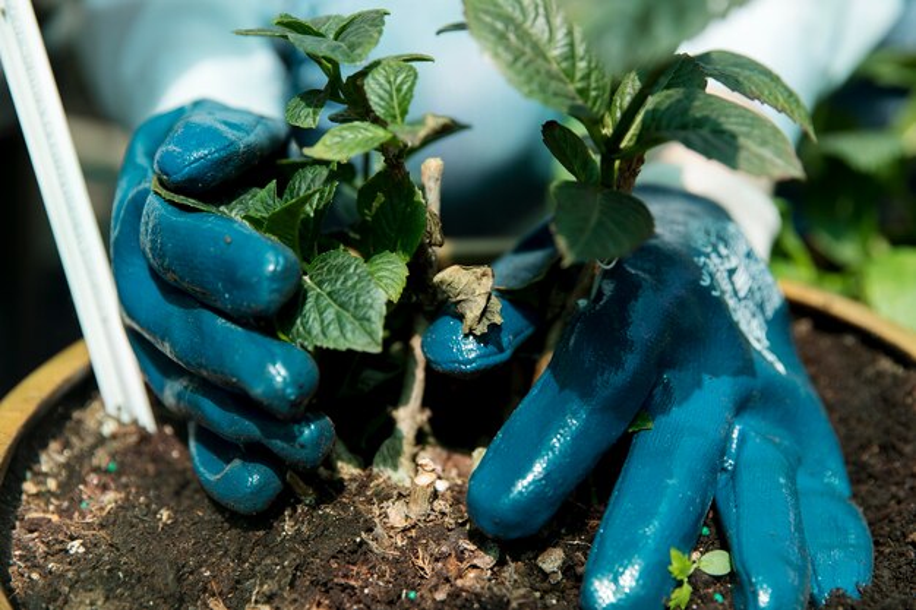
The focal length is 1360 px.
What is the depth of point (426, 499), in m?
0.43
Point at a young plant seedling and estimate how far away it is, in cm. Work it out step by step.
Position in the image: (328, 168)
Edge pixels: (346, 350), (348, 16)
Apparent size = √((348 - 346)² + (350 - 16)²) = 334 px
Physical size ≈ 9.8 cm
Depth = focal length × physical size / apparent size = 1360 × 9.8 / 334 = 39.9 cm
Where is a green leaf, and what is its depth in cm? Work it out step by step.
Position in the image: (717, 133)
Edge pixels: (646, 110), (799, 161)
Apparent size = √((799 - 646)² + (161 - 110)²) = 161 px
Physical size ≈ 4.4 cm
Depth = focal length × physical size / apparent size = 1360 × 4.4 / 161 = 37.2 cm
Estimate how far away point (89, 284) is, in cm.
46.5
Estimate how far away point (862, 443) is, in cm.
50.9
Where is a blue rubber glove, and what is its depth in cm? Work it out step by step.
Position in the image: (697, 439)
Edge pixels: (504, 264), (828, 593)
Apparent size = √((828 - 504)² + (593 - 264)²) = 462 px
Physical size ≈ 14.1 cm
Depth = focal length × physical size / apparent size = 1360 × 14.1 / 462 = 41.5 cm
